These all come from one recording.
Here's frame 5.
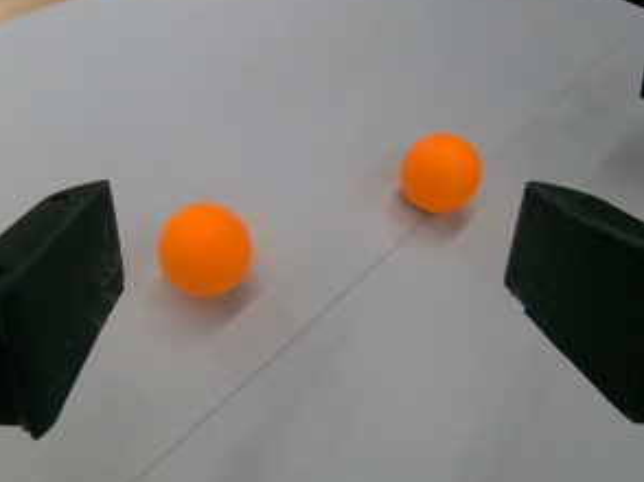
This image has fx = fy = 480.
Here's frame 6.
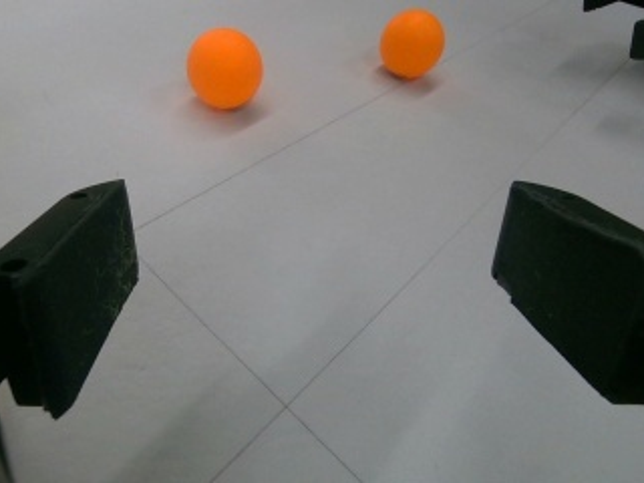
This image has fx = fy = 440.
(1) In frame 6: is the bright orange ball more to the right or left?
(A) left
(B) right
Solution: A
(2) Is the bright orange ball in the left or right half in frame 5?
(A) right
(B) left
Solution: B
